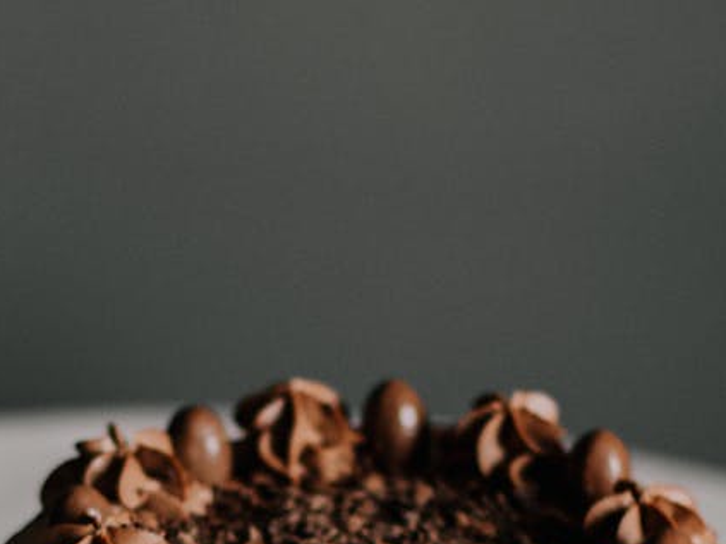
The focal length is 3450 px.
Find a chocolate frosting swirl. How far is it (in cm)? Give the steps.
Pixel: (141, 474)
Edges: (76, 445), (208, 505)
Span in pixels = √((208 - 76)² + (505 - 445)²) = 145 px
Real span ≈ 4.0 cm
Depth = focal length × real span / span in pixels = 3450 × 4.0 / 145 = 95.2 cm
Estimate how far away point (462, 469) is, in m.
0.986
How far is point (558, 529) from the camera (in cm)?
94.0
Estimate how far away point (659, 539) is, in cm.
90.2
